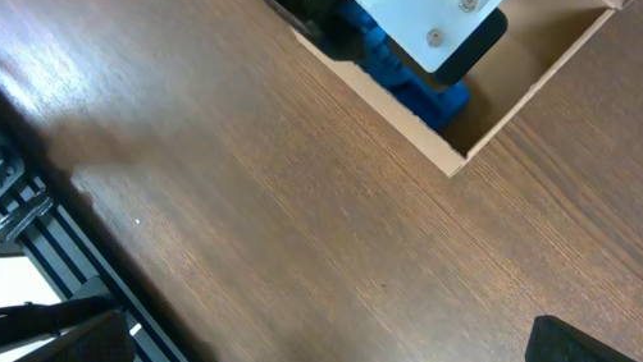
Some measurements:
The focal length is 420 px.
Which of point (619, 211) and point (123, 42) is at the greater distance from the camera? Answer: point (123, 42)
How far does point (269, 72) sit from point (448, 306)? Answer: ~26.9 cm
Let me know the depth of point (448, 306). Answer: ~35.0 cm
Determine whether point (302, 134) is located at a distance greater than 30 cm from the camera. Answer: yep
